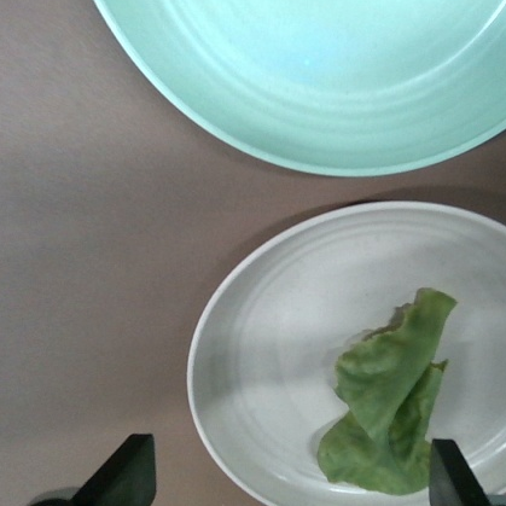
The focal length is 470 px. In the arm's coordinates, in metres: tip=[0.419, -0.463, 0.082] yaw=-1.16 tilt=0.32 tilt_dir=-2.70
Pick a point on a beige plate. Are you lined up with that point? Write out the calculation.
Beige plate: at (245, 353)
Where the gripper would land: (300, 339)
Offset right in the image: about -0.028 m
Offset up in the image: about -0.006 m
Image right, in the arm's axes = (cos(yaw), sin(yaw)) = (cos(-1.16), sin(-1.16)) = (0.399, -0.917)
Image up, in the arm's axes = (-sin(yaw), cos(yaw)) = (0.917, 0.399)
Move = offset right * image right + offset up * image up = -0.028 * (0.399, -0.917) + (-0.006) * (0.917, 0.399) = (-0.017, 0.023) m
Goal = tip + move = (0.419, -0.463) + (-0.017, 0.023) = (0.402, -0.440) m
Length of the move = sqrt((-0.017)^2 + 0.023^2) = 0.029 m
Lined up (within 0.02 m)? 0.029 >= 0.02, so no
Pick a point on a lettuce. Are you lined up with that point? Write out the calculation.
Lettuce: at (393, 407)
Where the gripper would land: (300, 339)
Offset right in the image: about 0.042 m
Offset up in the image: about -0.013 m
Image right, in the arm's axes = (cos(yaw), sin(yaw)) = (cos(-1.16), sin(-1.16)) = (0.399, -0.917)
Image up, in the arm's axes = (-sin(yaw), cos(yaw)) = (0.917, 0.399)
Move = offset right * image right + offset up * image up = 0.042 * (0.399, -0.917) + (-0.013) * (0.917, 0.399) = (0.005, -0.044) m
Goal = tip + move = (0.419, -0.463) + (0.005, -0.044) = (0.424, -0.507) m
Length of the move = sqrt(0.005^2 + (-0.044)^2) = 0.044 m
Lined up (within 0.02 m)? 0.044 >= 0.02, so no
